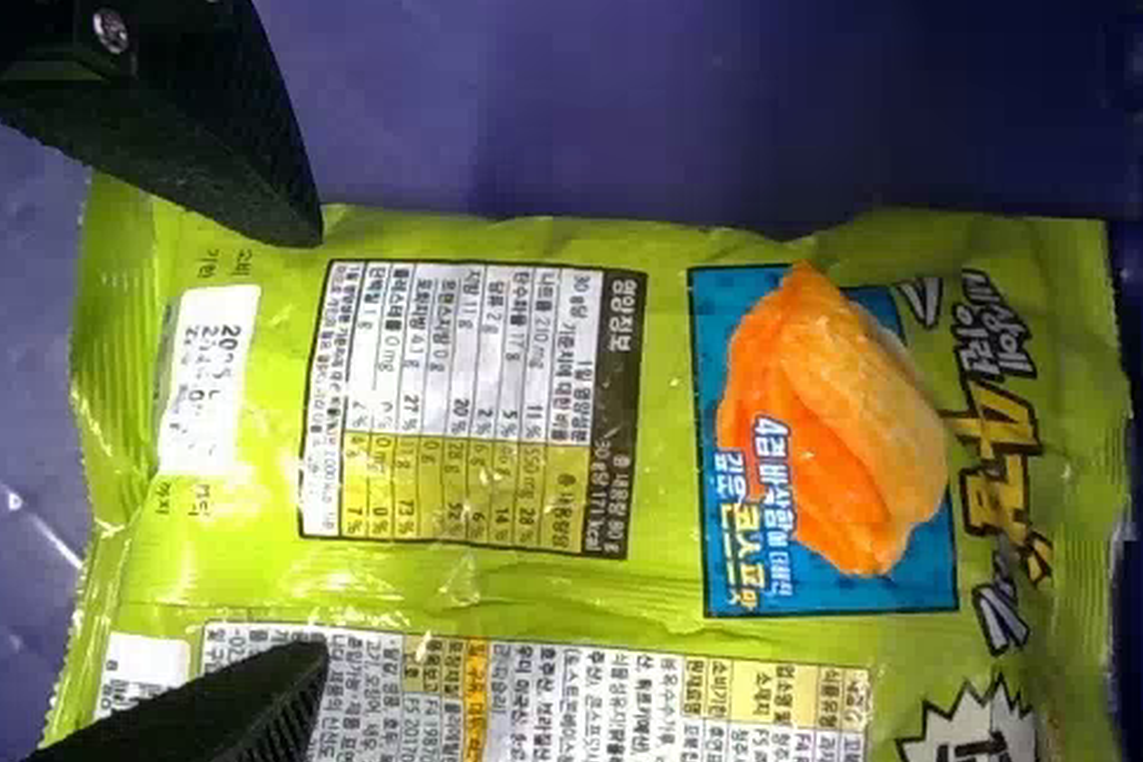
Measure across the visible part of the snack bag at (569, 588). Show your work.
Actual span: about 22.1 cm
Edges: (84, 564), (1113, 616)
Span in the image = sqrt((1113 - 84)^2 + (616 - 564)^2) = 1030 px
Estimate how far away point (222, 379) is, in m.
0.183
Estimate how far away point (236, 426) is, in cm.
18.1
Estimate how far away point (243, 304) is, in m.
0.186
